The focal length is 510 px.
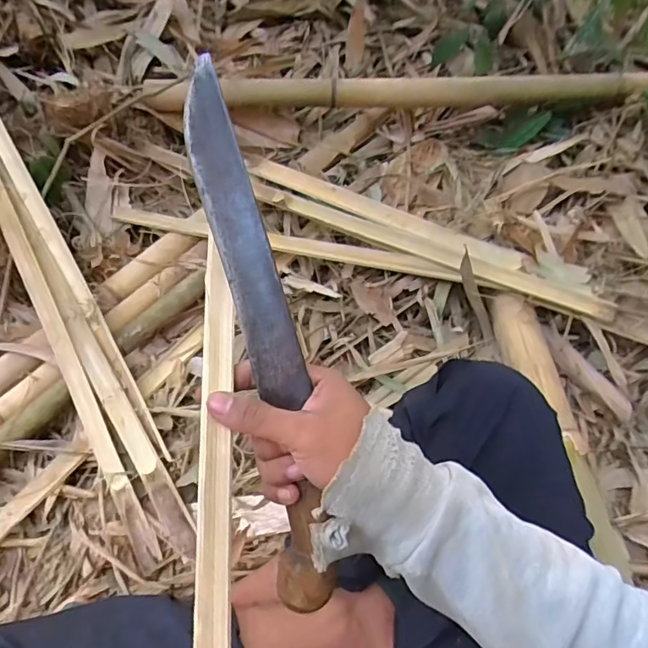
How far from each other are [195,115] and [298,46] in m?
0.951

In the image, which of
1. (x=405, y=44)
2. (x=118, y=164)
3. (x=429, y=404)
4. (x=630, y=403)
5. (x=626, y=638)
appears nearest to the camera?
(x=626, y=638)

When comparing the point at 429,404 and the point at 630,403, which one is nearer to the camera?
the point at 429,404

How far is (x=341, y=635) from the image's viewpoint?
483 mm

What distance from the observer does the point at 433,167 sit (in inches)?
35.61

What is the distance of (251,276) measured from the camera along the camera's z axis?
0.324 metres

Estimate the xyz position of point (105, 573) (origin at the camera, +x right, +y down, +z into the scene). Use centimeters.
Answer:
(-27.0, 30.8, 63.1)

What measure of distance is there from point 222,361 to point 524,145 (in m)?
0.919

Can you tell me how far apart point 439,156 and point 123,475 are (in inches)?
29.85

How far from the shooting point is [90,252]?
85.1cm

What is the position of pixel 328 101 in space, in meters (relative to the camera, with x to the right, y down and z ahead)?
(0.009, -0.424, 0.970)

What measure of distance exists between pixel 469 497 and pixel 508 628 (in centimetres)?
7.1

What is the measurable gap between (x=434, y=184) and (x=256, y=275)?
2.263 feet

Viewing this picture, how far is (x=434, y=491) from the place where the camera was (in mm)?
288

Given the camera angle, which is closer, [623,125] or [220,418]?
[220,418]

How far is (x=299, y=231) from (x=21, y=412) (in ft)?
1.653

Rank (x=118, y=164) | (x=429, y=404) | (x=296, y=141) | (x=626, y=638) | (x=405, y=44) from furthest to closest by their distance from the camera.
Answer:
(x=405, y=44) → (x=296, y=141) → (x=118, y=164) → (x=429, y=404) → (x=626, y=638)

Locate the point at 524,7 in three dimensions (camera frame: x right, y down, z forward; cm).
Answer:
(45.4, -71.8, 115.6)

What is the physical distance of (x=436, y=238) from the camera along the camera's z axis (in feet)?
2.611

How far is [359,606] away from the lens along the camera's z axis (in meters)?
0.499

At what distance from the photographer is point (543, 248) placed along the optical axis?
0.775m

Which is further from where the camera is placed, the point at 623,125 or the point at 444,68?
the point at 444,68

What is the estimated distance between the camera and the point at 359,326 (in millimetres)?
795
